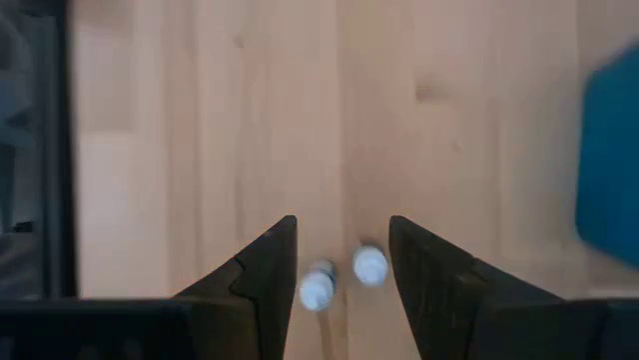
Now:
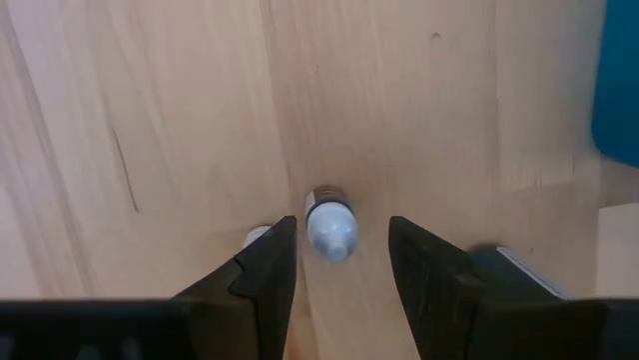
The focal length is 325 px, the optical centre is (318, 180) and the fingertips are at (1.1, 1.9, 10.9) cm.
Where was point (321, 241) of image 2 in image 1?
[361, 272]
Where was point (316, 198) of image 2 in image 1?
[362, 243]
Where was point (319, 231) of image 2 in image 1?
[361, 265]
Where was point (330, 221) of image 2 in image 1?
[369, 259]
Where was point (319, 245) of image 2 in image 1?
[359, 275]
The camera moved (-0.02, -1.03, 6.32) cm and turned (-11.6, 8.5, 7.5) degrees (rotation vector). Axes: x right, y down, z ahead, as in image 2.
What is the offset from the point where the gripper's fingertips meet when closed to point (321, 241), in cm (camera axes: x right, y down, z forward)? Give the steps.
Same point in image 1: (361, 272)
Lens distortion: small
Without the rotation = (361, 272) rotated by (11.6, -8.5, -7.5) degrees = (319, 200)
Shift in y = 200 - 241 = -41 px
Pixels from centre = 200 - 180 = 20 px
Depth = (focal length * move down - pixels from centre * move ahead) / shift = (325 * (-1.03) - 20 * 6.32) / (-41) = (-334.75 - 126.4) / (-41) = -461.15 / (-41) = 11.2 cm
Right of the camera = (x - centre x) * depth / focal length = (321 - 318) * 11.2 / 325 = 0.1 cm
Down from the camera = (y - centre y) * depth / focal length = (241 - 180) * 11.2 / 325 = 2.1 cm
From the fingertips = (right, down, depth) - fingertips = (0.1, 2.1, 11.2) - (1.1, 1.9, 10.9) = (-1.0, 0.2, 0.3) cm
Between the fingers? yes
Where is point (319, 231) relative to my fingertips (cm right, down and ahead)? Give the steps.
Same point in image 1: (361, 265)
Lens distortion: small
Without the rotation = (361, 265) rotated by (11.6, -8.5, -7.5) degrees = (318, 194)
Shift in y = 194 - 231 = -37 px
Pixels from centre = 194 - 180 = 14 px
Depth = (focal length * move down - pixels from centre * move ahead) / shift = (325 * (-1.03) - 14 * 6.32) / (-37) = (-334.75 - 88.48) / (-37) = -423.23 / (-37) = 11.4 cm
Right of the camera = (x - centre x) * depth / focal length = (319 - 318) * 11.4 / 325 = 0.0 cm
Down from the camera = (y - centre y) * depth / focal length = (231 - 180) * 11.4 / 325 = 1.8 cm
From the fingertips = (right, down, depth) - fingertips = (0.0, 1.8, 11.4) - (1.1, 1.9, 10.9) = (-1.1, -0.1, 0.5) cm
Between the fingers? maybe
